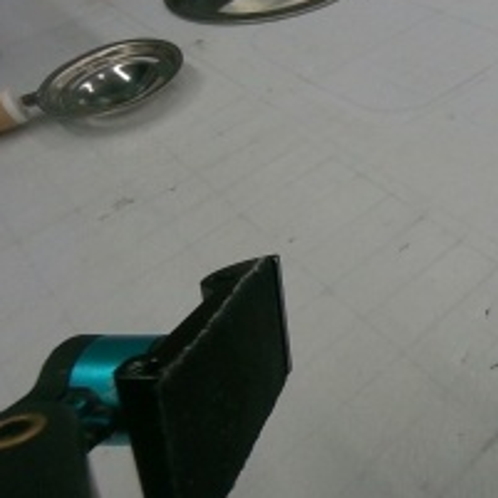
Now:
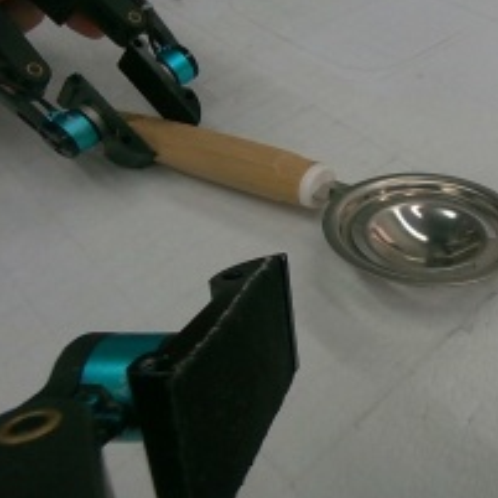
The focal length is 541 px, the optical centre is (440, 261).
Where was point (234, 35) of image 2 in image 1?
[254, 79]
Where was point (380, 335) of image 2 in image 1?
[402, 448]
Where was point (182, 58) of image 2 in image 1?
moved
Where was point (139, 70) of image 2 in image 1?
moved
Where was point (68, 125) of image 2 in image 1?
moved
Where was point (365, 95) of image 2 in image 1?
[391, 141]
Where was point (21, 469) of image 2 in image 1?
on the gripper
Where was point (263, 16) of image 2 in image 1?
[286, 55]
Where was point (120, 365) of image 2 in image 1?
on the gripper
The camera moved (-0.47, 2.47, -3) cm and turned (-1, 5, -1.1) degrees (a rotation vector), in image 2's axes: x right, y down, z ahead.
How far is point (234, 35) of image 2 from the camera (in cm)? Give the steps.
In image 1: (254, 79)
Lens distortion: small
With the camera's turn undone = (254, 79) rotated by (1, -5, 1.1) degrees = (202, 58)
Parallax in x = 202 - 234 = -32 px
Pixels from centre = 202 - 440 = -238 px
Depth = (focal length × move right - pixels from centre × move ahead) / parallax = (541 × (-0.47) - (-238) × (-3)) / (-32) = (-254.27 - 714) / (-32) = -968.27 / (-32) = 30.3 cm
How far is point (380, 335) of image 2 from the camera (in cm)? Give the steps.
In image 1: (402, 448)
Lens distortion: small
With the camera's turn undone = (402, 448) rotated by (1, -5, 1.1) degrees = (351, 438)
Parallax in y = 438 - 335 = 103 px
Pixels from centre = 438 - 261 = 177 px
Depth = (focal length × move down - pixels from centre × move ahead) / parallax = (541 × 2.47 - 177 × (-3)) / 103 = (1336.27 - (-531)) / 103 = 1867.27 / 103 = 18.1 cm
